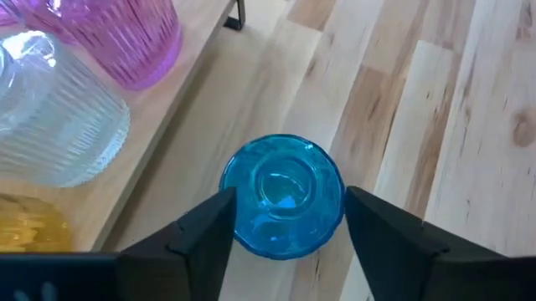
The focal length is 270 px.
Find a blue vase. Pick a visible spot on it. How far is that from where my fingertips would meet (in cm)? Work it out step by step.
Where the fingertips would meet: at (294, 200), depth ~ 11.0 cm
Blue vase: at (283, 196), depth ~ 11.4 cm
Forward = object depth - fingertip depth = 11.4 - 11.0 = 0.4 cm
Right of the fingertips ~ -0.4 cm
Down from the fingertips ~ -0.1 cm
Straight-line distance = sqrt(forward**2 + right**2 + down**2) = sqrt(0.4**2 + (-0.4)**2 + (-0.1)**2) = 0.6 cm
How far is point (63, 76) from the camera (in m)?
0.125
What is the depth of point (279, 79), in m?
0.246
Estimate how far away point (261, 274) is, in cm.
20.1
